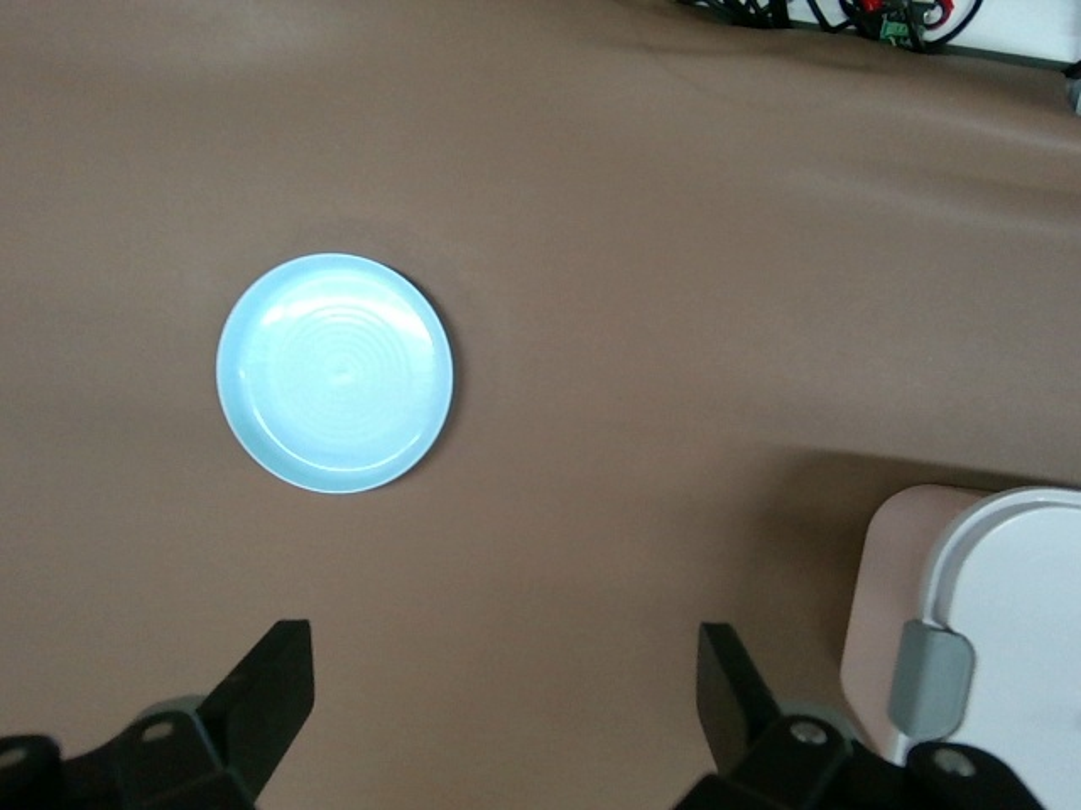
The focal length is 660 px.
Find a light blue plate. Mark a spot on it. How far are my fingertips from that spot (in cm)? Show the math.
Where the fingertips would meet: pixel (504, 659), depth ≈ 16.4 cm
Light blue plate: pixel (335, 370), depth ≈ 51.4 cm
Ahead = object depth - fingertip depth = 51.4 - 16.4 = 35.0 cm
Right of the fingertips ≈ -15.5 cm
Down from the fingertips ≈ -9.5 cm
Distance = √(ahead² + right² + down²) = √(35.0² + (-15.5)² + (-9.5)²) = 39.4 cm
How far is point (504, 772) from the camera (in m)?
0.54
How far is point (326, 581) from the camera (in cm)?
53.5
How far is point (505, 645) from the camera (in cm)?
53.5
